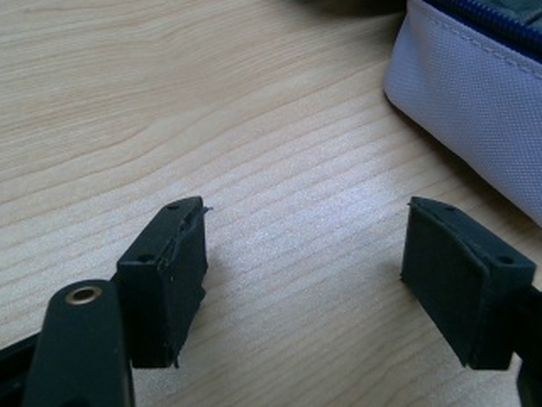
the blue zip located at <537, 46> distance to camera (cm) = 9.3
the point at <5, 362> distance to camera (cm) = 6.1
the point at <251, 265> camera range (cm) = 10.9
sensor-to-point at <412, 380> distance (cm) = 9.3
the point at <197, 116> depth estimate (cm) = 13.9
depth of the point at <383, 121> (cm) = 13.8
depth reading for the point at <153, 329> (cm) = 6.9
